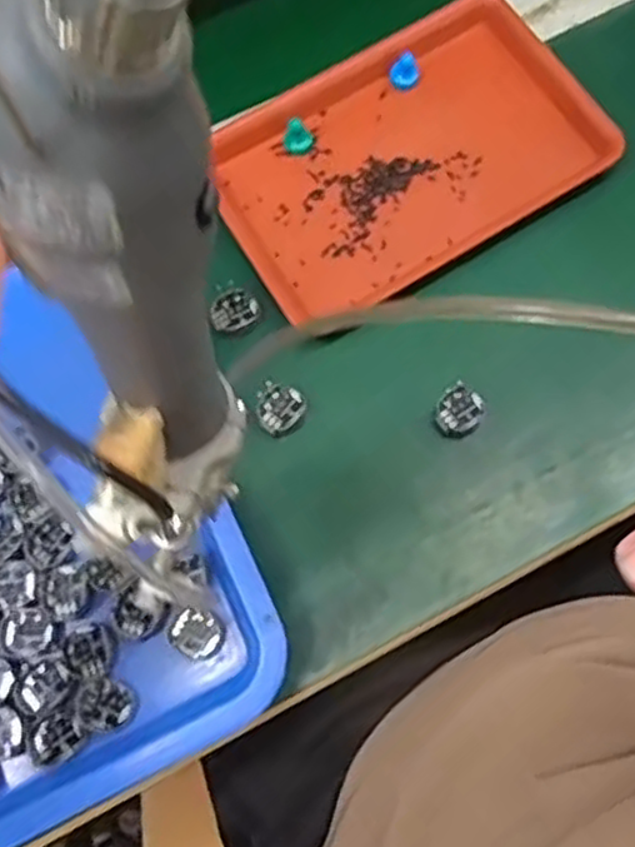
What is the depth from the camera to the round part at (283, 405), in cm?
46.1
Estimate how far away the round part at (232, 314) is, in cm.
48.0
